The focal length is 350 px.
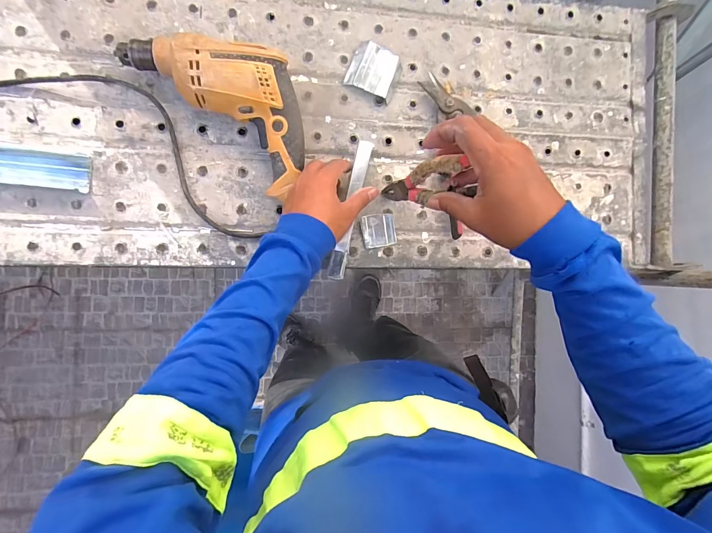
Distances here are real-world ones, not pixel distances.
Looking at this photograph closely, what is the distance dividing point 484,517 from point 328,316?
1.207 m

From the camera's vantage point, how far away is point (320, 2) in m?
0.493

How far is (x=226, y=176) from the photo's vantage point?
47.1cm

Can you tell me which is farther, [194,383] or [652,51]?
[652,51]

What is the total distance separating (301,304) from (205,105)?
1010 mm

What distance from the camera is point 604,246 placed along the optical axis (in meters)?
0.268

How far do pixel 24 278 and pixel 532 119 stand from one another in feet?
5.482

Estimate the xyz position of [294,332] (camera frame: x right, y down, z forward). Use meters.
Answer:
(-0.227, 0.242, 1.301)

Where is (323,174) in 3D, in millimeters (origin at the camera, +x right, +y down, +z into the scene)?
(-37, -104, 398)

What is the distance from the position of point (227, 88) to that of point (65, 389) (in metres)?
1.422

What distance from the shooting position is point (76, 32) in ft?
1.464

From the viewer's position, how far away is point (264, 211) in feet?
1.572

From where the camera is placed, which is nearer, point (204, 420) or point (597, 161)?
point (204, 420)

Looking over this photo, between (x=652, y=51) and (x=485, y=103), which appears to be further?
(x=652, y=51)

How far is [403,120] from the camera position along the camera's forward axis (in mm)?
513

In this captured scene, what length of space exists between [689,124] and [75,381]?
209.6cm

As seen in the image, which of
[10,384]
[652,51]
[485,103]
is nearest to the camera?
[485,103]

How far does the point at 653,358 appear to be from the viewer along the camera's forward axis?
267 mm

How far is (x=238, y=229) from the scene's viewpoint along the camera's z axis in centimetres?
47.2

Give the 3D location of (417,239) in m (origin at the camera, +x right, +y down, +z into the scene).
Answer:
(0.089, -0.039, 0.508)

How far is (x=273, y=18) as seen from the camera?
48.1 cm

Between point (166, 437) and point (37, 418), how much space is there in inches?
59.04

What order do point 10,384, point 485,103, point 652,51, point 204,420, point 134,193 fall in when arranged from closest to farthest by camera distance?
point 204,420 < point 134,193 < point 485,103 < point 652,51 < point 10,384
